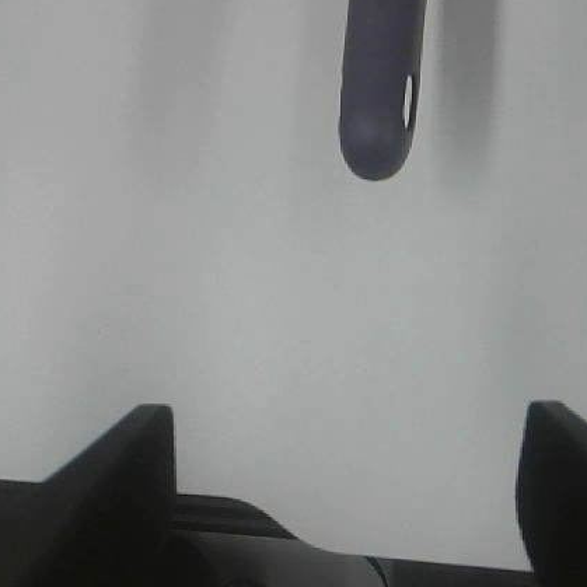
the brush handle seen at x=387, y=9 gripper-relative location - right 0.019 m, up 0.070 m, forward 0.177 m
